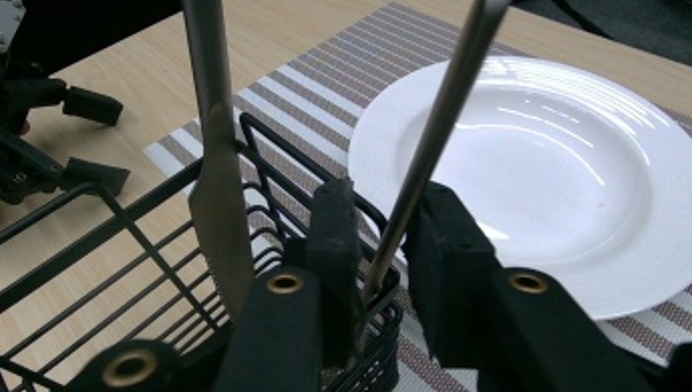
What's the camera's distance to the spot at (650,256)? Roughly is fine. 0.23 m.
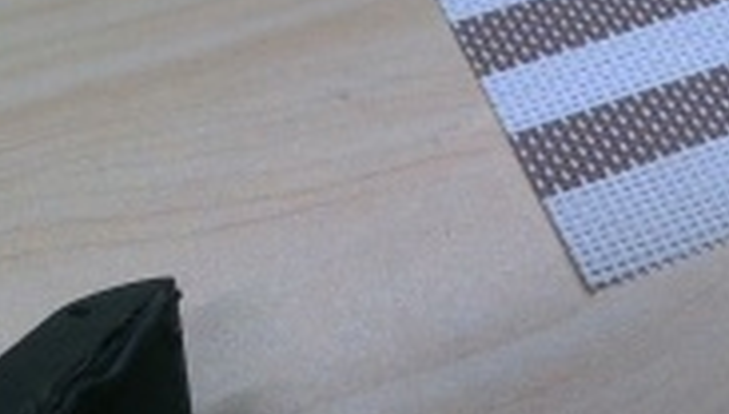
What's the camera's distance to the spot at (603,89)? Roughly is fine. 0.13 m.
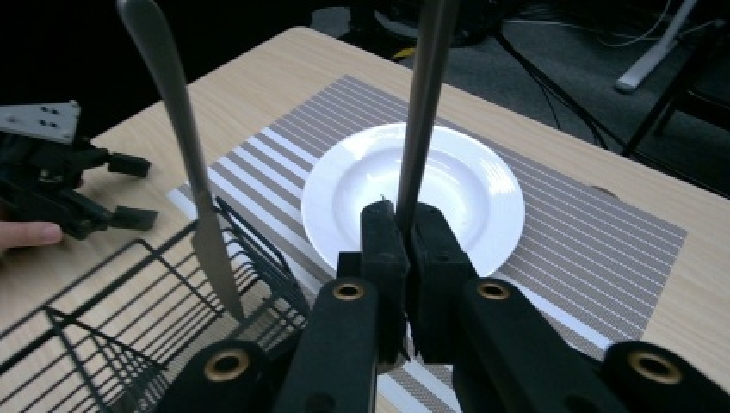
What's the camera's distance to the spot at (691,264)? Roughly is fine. 0.34 m.
